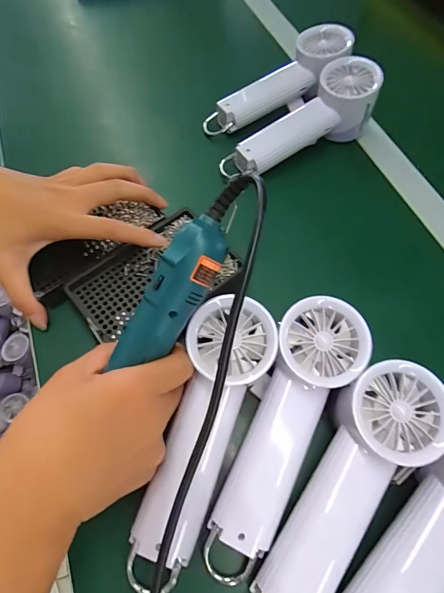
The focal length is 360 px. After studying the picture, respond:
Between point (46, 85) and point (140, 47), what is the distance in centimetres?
24.2

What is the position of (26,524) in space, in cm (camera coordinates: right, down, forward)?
(-9.9, 11.5, 18.0)

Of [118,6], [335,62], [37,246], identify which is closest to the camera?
[37,246]

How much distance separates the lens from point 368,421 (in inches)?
9.09

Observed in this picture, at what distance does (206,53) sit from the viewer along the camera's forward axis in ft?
2.513

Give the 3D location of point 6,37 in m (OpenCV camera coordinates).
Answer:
(-0.437, -0.526, 0.722)

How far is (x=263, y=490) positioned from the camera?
23.3cm

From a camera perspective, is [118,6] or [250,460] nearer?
[250,460]

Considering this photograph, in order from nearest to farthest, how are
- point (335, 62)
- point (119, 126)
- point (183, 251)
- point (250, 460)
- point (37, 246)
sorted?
point (183, 251) < point (250, 460) < point (37, 246) < point (335, 62) < point (119, 126)

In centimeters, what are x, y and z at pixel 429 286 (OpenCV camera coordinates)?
(29.6, -1.4, 50.7)

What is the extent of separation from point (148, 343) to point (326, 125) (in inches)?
11.93

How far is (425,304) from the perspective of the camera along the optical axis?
517 millimetres

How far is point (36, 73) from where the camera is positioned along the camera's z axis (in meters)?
0.786

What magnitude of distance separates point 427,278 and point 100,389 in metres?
0.475

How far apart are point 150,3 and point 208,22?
0.122m

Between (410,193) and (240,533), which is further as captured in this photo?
(410,193)

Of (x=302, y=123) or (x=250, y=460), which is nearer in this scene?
(x=250, y=460)

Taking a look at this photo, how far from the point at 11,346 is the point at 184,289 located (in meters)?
0.752

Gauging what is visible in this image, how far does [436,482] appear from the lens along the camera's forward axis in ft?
0.750

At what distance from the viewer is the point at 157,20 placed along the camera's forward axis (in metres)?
0.661

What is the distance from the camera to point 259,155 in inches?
14.91

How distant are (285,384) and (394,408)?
0.071 meters

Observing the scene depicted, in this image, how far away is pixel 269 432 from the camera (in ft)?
0.811
